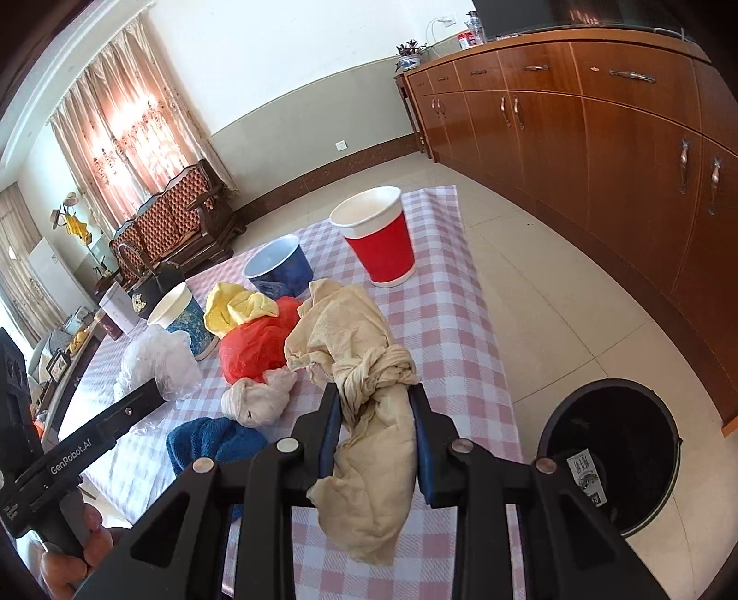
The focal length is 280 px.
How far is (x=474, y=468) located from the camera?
65 millimetres

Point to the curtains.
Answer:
(125, 138)

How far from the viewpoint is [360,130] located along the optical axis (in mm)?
2159

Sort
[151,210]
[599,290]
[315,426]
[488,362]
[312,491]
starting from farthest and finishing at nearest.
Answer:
[151,210] > [599,290] > [488,362] > [315,426] > [312,491]

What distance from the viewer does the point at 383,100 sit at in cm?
197.3

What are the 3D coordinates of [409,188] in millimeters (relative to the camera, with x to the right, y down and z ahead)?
(248, -853, 1713)

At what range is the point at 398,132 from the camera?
86.88 inches

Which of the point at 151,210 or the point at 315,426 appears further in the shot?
the point at 151,210

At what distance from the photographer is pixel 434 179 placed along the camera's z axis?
1.687 m

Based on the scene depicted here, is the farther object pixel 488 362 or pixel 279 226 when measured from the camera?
pixel 279 226

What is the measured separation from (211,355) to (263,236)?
6.575 ft

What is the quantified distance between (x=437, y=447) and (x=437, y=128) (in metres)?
2.005

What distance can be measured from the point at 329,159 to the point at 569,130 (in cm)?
220.7

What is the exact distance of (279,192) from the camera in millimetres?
2432

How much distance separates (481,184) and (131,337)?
5.711ft

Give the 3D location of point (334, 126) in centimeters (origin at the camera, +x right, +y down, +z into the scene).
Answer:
(-33.4, -171.1, 209.3)

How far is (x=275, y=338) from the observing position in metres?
0.214

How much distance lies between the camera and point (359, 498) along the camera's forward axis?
74 mm
